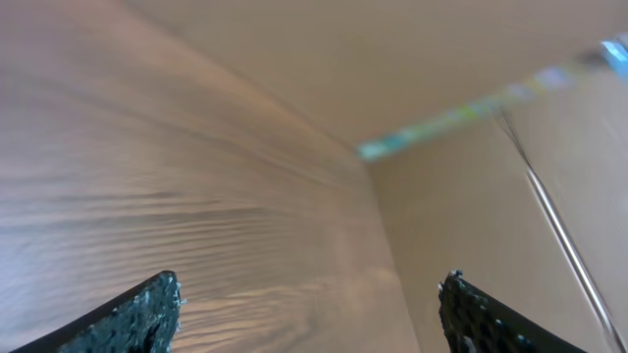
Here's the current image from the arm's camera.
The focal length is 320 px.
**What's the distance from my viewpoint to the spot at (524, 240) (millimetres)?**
Around 810 millimetres.

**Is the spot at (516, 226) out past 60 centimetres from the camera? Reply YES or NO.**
YES.

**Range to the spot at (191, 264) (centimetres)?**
The camera is 34.7 centimetres from the spot at (191, 264).

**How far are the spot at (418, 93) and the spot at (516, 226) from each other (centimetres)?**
About 43.1 centimetres, straight-line.

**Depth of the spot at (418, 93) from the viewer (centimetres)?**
Close to 79.5 centimetres.

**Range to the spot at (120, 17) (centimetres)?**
It's about 38.3 centimetres away.

